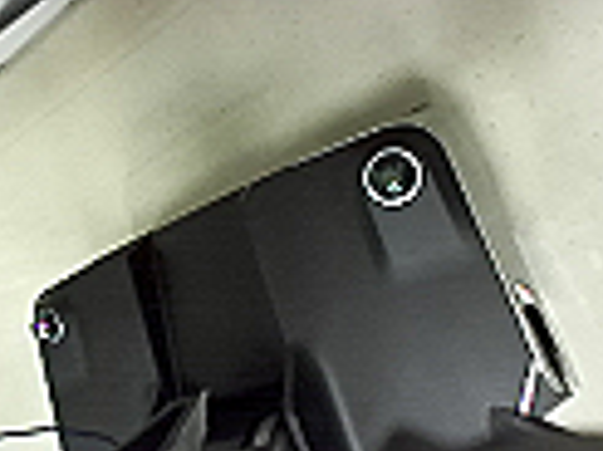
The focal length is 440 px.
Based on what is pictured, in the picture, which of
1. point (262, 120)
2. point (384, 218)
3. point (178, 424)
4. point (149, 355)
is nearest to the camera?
point (178, 424)

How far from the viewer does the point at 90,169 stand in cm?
93.8

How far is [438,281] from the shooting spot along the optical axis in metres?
0.420

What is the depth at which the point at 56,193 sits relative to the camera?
3.234 ft

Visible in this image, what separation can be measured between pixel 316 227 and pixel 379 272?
0.261 feet

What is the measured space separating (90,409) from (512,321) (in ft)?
1.826

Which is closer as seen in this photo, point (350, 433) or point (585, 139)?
point (350, 433)

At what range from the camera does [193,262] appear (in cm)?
58.9

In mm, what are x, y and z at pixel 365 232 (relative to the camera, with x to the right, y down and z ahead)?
(63, 7, 445)

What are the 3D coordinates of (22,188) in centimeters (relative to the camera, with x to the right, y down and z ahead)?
(-67.1, -8.8, 102.9)

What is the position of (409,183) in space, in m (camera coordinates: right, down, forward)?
(0.101, -0.039, 0.423)

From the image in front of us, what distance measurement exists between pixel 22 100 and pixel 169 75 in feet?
1.384

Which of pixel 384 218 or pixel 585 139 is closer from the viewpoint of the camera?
pixel 384 218

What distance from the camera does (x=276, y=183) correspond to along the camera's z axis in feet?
1.585

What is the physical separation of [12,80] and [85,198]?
0.347m

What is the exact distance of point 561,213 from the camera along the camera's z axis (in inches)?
24.98

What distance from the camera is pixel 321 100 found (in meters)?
0.742

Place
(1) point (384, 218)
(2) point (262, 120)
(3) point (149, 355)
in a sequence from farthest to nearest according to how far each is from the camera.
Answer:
(2) point (262, 120), (3) point (149, 355), (1) point (384, 218)

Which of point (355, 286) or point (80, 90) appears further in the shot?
point (80, 90)

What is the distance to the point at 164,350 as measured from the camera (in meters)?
0.580

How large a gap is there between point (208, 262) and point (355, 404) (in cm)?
25.6

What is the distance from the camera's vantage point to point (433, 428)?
0.421 meters

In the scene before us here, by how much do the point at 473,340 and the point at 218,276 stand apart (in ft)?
1.011
